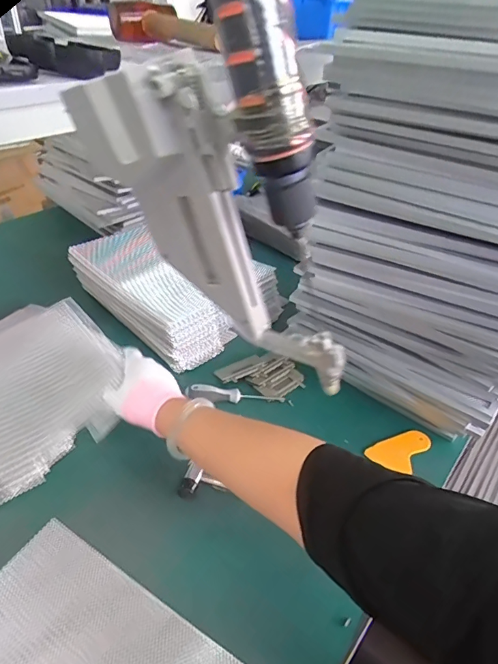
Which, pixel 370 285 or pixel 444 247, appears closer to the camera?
pixel 444 247

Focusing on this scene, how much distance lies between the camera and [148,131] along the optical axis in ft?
0.77

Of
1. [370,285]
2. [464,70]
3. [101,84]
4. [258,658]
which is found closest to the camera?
[101,84]

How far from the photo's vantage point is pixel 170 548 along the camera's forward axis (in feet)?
1.79

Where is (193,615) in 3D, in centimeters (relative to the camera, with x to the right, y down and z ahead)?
(-6.0, 30.7, 48.6)

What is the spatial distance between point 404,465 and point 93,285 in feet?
2.11

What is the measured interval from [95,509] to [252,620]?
0.757 ft

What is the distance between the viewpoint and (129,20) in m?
0.65

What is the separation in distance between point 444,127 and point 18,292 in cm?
106.8

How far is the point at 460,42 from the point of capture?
429 mm

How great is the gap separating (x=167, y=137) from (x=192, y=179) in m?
0.03

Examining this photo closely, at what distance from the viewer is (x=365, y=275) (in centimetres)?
59.9

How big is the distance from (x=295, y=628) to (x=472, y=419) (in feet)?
1.19

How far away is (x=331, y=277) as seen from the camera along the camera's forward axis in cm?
63.0

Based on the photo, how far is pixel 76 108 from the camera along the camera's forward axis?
25.0 centimetres

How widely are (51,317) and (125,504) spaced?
0.38 meters

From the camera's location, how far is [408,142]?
0.49m

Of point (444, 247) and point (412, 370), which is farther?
point (412, 370)

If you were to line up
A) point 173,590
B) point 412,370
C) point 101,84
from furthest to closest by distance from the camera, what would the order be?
point 412,370, point 173,590, point 101,84

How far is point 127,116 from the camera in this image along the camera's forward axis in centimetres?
23.7

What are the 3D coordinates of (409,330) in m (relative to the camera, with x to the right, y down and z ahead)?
(0.232, -0.002, 0.650)

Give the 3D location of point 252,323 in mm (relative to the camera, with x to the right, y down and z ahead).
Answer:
(3, -6, 321)
